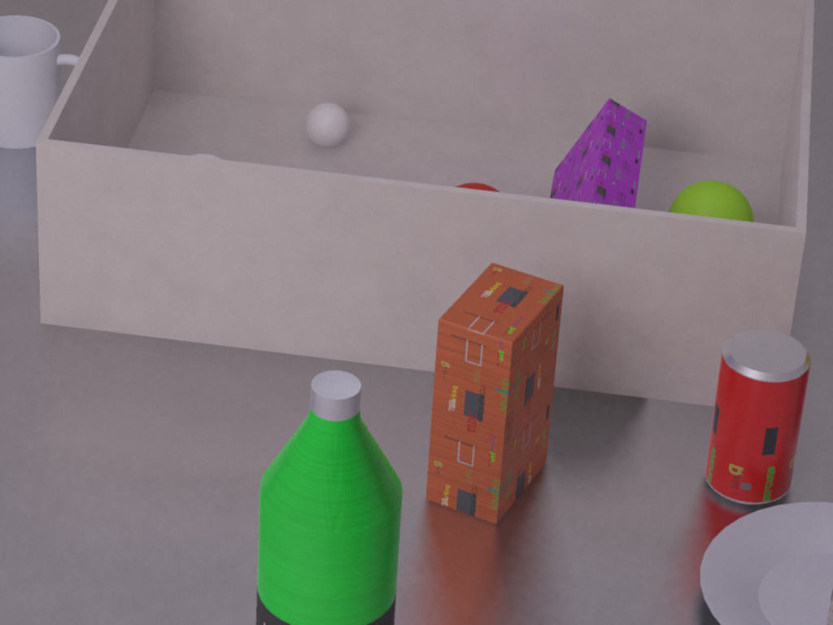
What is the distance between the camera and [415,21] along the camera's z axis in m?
2.47

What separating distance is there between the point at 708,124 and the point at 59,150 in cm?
65.1

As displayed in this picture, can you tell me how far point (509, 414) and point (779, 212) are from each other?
519 mm

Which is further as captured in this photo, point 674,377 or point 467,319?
point 674,377

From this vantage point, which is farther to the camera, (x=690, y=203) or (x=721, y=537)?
(x=690, y=203)

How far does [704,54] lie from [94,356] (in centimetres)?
63.5

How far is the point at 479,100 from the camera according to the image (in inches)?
98.58

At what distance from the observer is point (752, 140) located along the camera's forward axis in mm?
2488

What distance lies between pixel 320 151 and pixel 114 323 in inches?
13.30

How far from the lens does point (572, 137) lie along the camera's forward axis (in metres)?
2.51

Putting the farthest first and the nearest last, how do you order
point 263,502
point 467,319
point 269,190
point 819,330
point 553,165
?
point 553,165 → point 819,330 → point 269,190 → point 467,319 → point 263,502

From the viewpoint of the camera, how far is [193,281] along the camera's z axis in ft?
7.15

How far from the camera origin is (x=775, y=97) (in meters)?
2.46

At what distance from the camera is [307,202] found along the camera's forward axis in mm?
2124

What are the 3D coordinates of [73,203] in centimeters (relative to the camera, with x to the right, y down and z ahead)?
(-27.1, -8.6, 215.5)

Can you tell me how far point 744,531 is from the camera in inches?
79.52

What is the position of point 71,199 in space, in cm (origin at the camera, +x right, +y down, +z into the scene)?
(-27.2, -8.9, 215.3)
